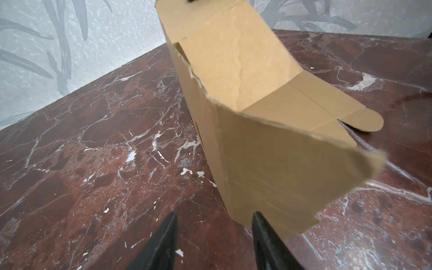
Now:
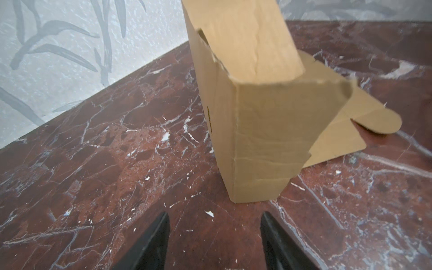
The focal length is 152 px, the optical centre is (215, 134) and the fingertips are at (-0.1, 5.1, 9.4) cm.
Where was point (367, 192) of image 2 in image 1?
[343, 214]
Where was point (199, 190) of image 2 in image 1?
[167, 223]
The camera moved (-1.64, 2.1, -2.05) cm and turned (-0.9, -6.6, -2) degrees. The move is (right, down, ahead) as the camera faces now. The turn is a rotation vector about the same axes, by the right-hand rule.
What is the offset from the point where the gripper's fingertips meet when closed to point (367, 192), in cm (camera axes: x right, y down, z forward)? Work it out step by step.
Same point in image 1: (343, 214)
Lens distortion: small
With the camera's turn undone = (343, 214) rotated by (0.9, 6.6, 2) degrees = (372, 225)
Disparity in y = 225 - 192 = 33 px
Pixels from centre = 225 - 134 = 91 px
Depth = (focal length × move down - pixels from centre × move ahead) / disparity = (152 × 2.1 - 91 × (-2.05)) / 33 = (319.2 - (-186.55)) / 33 = 505.75 / 33 = 15.3 cm
Right of the camera ≈ 15.4 cm
Down from the camera ≈ 5.5 cm
From the fingertips = (right, down, depth) - fingertips = (15.4, 5.5, 15.3) - (-0.1, 5.1, 9.4) = (15.5, 0.4, 5.9) cm
Between the fingers? no
